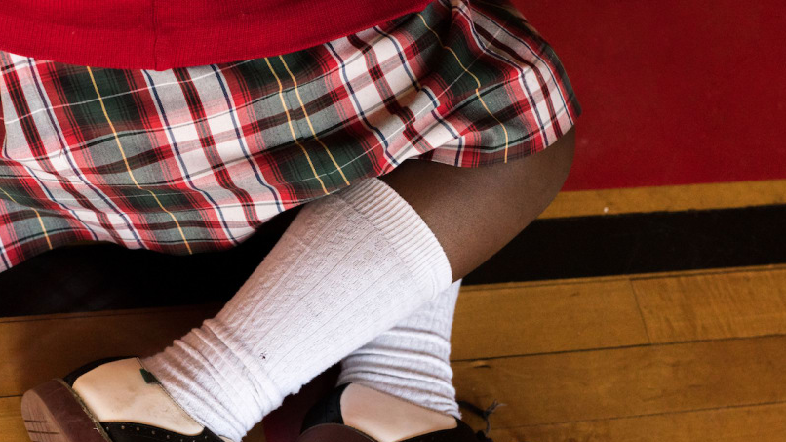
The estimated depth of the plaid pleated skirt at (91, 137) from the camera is 62cm.
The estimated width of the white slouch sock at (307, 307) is 8cm.
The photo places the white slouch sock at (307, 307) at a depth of 68cm.
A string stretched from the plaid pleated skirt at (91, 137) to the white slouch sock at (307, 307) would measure 16cm.
